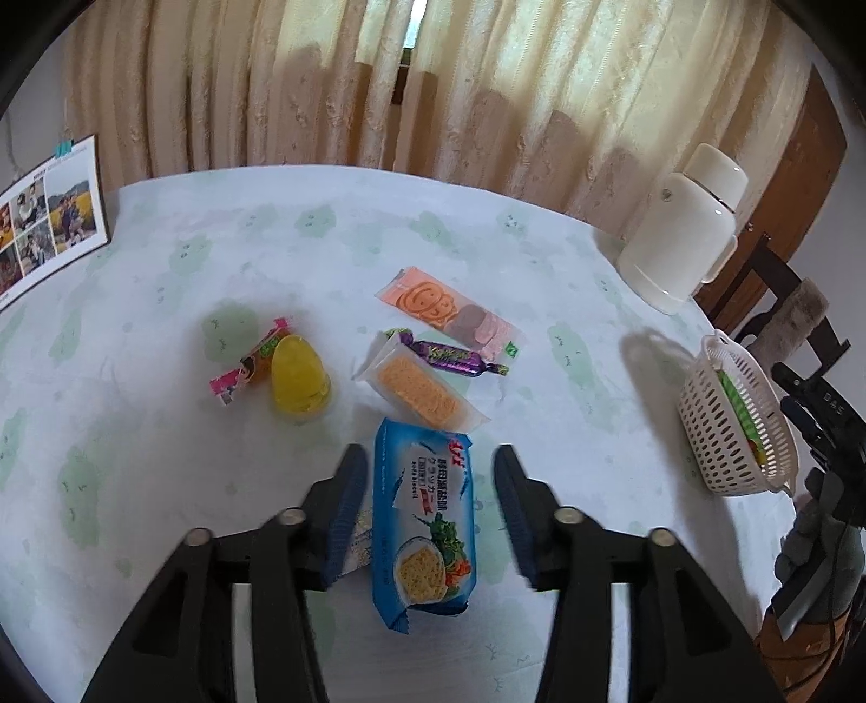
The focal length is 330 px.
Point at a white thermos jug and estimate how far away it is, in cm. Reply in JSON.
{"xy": [683, 240], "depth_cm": 31.1}
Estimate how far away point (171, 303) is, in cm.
20.6
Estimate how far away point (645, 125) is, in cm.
63.5
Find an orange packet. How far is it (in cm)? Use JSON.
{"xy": [422, 296], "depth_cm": 25.8}
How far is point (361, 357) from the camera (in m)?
0.220
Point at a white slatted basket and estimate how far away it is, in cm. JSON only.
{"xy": [710, 411], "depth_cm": 20.3}
